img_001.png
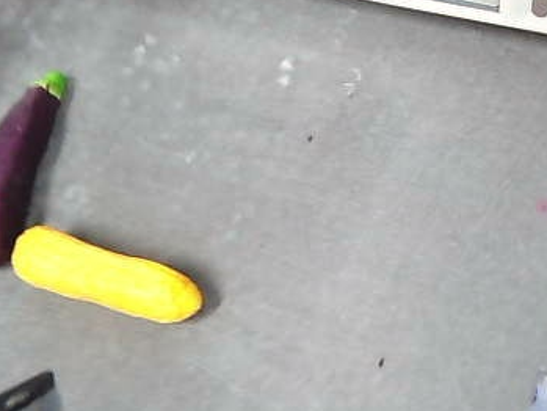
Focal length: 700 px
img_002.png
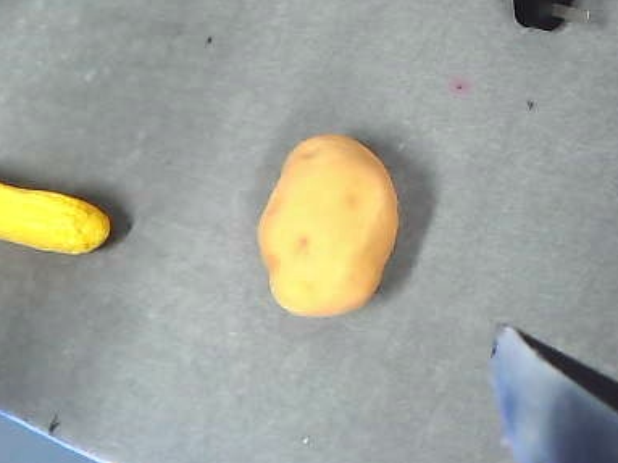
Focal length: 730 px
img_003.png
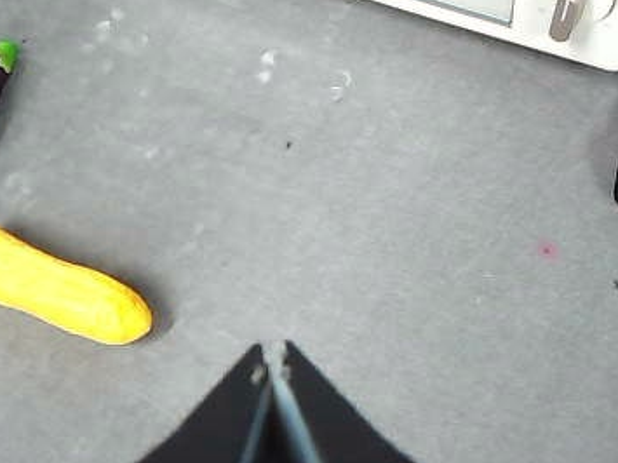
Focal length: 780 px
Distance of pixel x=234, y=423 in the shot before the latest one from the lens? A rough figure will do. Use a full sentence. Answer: The distance from the camera to pixel x=234, y=423 in the shot before the latest one is 38 cm.
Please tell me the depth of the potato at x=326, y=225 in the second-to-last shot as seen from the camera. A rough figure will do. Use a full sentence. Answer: The potato at x=326, y=225 in the second-to-last shot has a depth from the camera of 34 cm.
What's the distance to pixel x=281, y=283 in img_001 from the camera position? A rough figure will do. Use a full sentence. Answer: The distance from the camera to pixel x=281, y=283 in img_001 is 44 cm.
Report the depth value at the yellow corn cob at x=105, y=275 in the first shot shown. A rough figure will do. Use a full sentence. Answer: The camera sees the yellow corn cob at x=105, y=275 in the first shot shown at a depth of 44 cm.
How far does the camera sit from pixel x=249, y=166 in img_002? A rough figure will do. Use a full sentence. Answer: The camera is separated from pixel x=249, y=166 in img_002 by 42 cm.
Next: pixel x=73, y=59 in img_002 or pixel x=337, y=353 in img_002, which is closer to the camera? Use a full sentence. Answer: Looking at pixel x=73, y=59 in img_002 and pixel x=337, y=353 in img_002, the camera sits closer to pixel x=337, y=353 in img_002.
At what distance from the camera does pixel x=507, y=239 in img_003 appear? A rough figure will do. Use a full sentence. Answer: Pixel x=507, y=239 in img_003 sits 43 cm from the camera.
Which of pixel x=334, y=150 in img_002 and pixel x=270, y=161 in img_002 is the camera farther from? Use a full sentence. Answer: Between pixel x=334, y=150 in img_002 and pixel x=270, y=161 in img_002, the more distant from the lens is pixel x=270, y=161 in img_002.
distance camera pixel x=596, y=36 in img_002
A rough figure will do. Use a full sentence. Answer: Relative to the camera, pixel x=596, y=36 in img_002 sits at a depth of 39 cm.
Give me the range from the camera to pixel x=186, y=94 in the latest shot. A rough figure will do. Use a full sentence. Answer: Pixel x=186, y=94 in the latest shot sits 50 cm from the camera.
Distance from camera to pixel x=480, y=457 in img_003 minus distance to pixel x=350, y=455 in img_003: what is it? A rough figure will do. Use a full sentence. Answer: Measured from the camera, pixel x=480, y=457 in img_003 sits behind pixel x=350, y=455 in img_003 by 29 cm.
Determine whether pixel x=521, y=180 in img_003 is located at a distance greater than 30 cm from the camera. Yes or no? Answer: Yes
